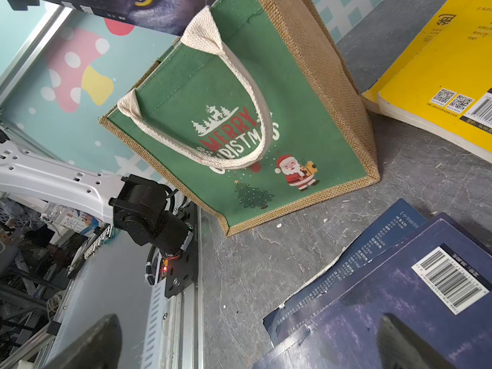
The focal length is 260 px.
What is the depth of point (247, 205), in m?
0.396
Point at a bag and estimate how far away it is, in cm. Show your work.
Pixel: (210, 124)
Edges: (185, 32), (356, 189)
Size in the image = sqrt((356 - 185)^2 + (189 - 32)^2) = 232 px
Real size: about 24.7 cm
Depth = focal length * real size / size in the image = 260 * 24.7 / 232 = 27.7 cm
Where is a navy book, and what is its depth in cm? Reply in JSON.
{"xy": [449, 306], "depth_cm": 17.5}
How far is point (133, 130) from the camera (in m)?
0.325
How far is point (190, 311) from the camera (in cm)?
39.5
